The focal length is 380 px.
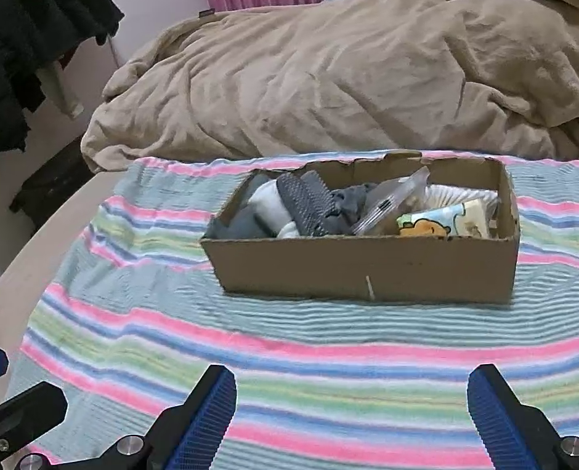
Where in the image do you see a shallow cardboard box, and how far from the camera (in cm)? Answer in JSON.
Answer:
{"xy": [364, 265], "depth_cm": 27.4}

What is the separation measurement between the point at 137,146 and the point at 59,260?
30.0 cm

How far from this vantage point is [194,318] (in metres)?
0.336

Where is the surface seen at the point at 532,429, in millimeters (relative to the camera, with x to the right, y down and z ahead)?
(55, 45, 67)

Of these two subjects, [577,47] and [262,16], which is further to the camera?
[262,16]

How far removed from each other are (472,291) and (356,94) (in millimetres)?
311

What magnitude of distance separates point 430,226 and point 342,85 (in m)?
0.301

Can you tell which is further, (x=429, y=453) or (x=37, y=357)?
(x=37, y=357)

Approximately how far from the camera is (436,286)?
0.872 feet

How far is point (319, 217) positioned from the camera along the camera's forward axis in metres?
0.319

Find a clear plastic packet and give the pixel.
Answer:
(395, 200)

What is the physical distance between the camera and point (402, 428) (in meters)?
0.210

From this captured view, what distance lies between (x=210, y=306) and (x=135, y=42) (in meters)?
2.400

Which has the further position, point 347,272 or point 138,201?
point 138,201

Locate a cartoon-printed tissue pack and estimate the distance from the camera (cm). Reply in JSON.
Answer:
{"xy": [444, 225], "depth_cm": 24.8}

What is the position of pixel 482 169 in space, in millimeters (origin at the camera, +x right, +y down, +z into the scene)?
(174, -64, 313)

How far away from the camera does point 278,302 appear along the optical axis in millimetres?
325

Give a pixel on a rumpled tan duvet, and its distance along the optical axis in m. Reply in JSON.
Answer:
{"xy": [419, 68], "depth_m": 0.409}

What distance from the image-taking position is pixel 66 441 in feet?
0.884

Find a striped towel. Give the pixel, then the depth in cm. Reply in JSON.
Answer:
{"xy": [388, 357], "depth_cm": 25.8}

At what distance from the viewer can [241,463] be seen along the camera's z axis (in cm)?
21.7

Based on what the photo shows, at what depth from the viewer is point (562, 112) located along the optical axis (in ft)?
1.171
